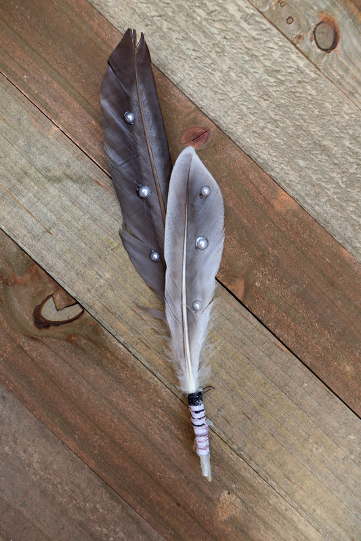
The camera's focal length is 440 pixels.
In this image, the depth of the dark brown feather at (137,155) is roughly 26.1 centimetres.
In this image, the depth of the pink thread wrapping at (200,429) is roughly 26.8 centimetres.
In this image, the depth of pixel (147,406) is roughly 27.9 centimetres.
